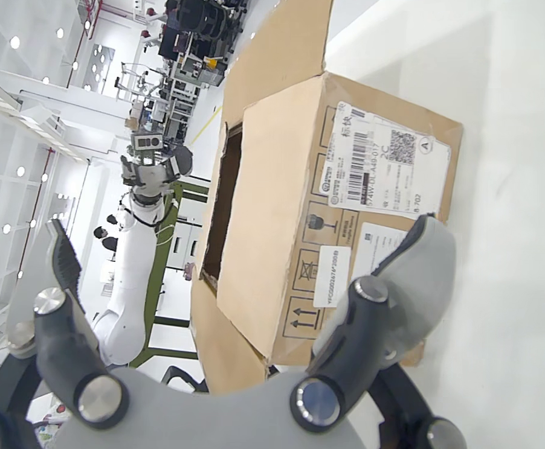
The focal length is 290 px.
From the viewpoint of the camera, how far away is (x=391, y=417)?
0.281ft

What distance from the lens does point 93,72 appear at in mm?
5536

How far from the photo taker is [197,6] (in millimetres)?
3547

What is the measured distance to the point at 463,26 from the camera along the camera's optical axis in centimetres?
29.7

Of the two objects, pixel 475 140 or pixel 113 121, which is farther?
pixel 113 121

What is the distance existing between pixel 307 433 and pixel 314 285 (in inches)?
7.24

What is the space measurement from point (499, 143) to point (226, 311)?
29.2cm

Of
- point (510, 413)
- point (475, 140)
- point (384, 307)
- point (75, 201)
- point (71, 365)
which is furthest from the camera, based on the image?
point (75, 201)

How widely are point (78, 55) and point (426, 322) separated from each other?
7889mm

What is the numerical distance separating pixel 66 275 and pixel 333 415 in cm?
8.6

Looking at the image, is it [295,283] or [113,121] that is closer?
[295,283]

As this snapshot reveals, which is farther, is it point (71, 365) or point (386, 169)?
point (386, 169)

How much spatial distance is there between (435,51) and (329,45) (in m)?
0.279

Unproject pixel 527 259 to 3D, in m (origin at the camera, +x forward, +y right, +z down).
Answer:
(0.233, 0.187, 0.026)

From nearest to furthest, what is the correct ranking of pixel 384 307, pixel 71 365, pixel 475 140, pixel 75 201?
pixel 71 365
pixel 384 307
pixel 475 140
pixel 75 201

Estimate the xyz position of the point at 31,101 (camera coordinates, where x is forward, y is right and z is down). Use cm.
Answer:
(426.4, -432.8, -220.7)

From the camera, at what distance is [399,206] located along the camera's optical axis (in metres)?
0.265

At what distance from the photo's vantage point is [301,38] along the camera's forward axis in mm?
248

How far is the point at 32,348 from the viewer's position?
0.067 metres

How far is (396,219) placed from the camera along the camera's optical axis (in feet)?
0.868

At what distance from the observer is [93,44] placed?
5.452 m

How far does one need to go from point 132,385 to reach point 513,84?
0.336 m

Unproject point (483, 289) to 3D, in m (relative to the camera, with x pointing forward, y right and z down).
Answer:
(0.260, 0.170, 0.052)
